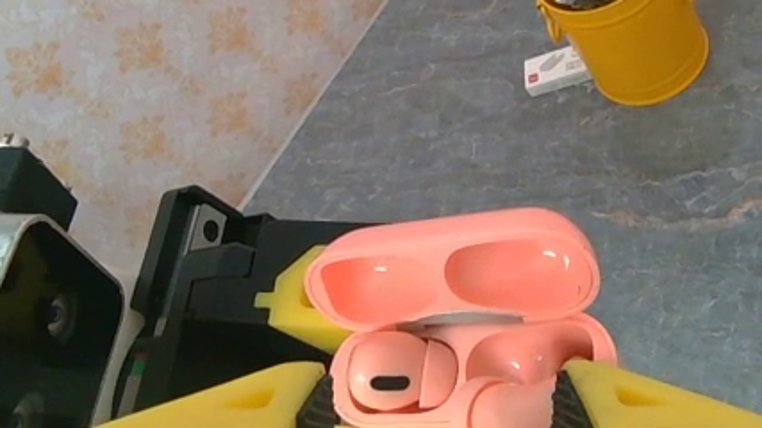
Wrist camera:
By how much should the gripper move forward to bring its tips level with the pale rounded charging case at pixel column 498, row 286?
~4.4 cm
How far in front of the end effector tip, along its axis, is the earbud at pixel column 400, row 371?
~3.6 cm
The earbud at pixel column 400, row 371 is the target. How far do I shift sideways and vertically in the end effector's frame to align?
0.8 cm left and 3.2 cm down
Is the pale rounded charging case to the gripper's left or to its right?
right
